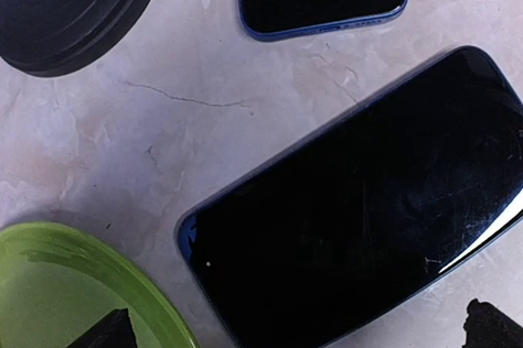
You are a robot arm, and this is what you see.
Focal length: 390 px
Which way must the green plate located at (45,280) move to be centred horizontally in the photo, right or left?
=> Right
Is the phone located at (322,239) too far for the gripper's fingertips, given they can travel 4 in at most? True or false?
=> False
